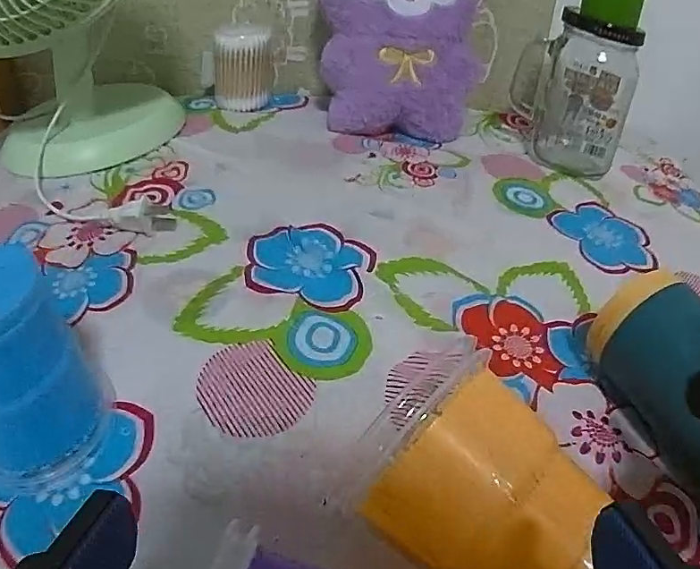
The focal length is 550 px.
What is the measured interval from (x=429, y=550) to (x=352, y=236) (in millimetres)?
220

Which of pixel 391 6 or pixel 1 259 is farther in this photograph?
pixel 391 6

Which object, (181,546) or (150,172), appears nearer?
(181,546)

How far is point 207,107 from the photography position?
1.656 ft

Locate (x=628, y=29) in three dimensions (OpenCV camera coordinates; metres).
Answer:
(0.221, -0.211, 0.369)

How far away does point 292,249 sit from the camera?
32.8 centimetres

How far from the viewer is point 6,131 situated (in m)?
0.462

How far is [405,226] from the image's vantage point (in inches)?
14.06

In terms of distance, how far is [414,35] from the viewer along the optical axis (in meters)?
0.415

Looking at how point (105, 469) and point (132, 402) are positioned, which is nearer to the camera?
point (105, 469)

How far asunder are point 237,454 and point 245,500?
0.072 ft

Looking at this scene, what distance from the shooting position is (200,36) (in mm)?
498

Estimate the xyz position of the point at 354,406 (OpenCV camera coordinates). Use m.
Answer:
(0.002, 0.054, 0.238)

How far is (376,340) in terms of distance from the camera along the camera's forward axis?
0.271 m

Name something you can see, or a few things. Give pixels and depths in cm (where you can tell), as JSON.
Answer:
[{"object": "yellow cup", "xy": [480, 502], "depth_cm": 14.5}, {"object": "blue cup", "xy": [16, 376], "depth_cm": 16.9}, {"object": "glass jar", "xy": [588, 98]}, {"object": "purple plush toy", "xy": [399, 19], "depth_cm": 41.0}]

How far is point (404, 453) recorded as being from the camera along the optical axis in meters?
0.151

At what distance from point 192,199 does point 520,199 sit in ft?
0.790

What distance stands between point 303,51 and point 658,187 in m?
0.369
